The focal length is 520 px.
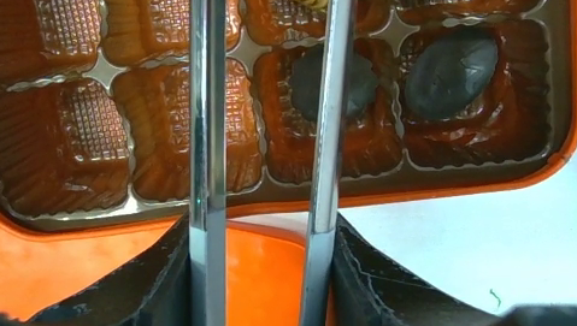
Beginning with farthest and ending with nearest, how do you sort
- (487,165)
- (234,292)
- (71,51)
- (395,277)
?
(234,292) → (71,51) → (487,165) → (395,277)

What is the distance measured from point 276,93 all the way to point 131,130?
0.162 ft

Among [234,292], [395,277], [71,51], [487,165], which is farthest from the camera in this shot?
[234,292]

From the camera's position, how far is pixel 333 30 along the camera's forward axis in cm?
9.8

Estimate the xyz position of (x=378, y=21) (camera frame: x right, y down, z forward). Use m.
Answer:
(0.028, -0.044, 0.161)

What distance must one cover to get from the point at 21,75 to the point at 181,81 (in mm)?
52

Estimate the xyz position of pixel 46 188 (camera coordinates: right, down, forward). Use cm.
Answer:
(-8.3, 0.9, 17.4)

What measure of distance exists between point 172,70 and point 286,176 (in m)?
0.05

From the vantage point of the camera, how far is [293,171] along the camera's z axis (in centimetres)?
16.5

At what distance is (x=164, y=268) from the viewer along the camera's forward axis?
0.09m

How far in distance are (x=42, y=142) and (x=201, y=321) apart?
107 millimetres

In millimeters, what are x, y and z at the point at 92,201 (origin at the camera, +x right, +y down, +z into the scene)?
(-65, 13, 171)

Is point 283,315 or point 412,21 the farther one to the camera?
point 283,315

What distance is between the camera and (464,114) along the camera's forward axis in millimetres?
176

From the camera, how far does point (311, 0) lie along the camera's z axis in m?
0.17

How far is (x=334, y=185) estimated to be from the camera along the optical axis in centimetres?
10.7

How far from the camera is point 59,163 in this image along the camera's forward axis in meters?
0.18

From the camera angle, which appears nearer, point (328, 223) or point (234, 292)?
point (328, 223)

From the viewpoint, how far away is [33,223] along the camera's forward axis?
0.532ft

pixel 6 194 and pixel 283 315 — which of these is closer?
pixel 6 194

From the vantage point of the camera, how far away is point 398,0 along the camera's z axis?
0.17 metres

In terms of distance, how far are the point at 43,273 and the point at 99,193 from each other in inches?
2.89
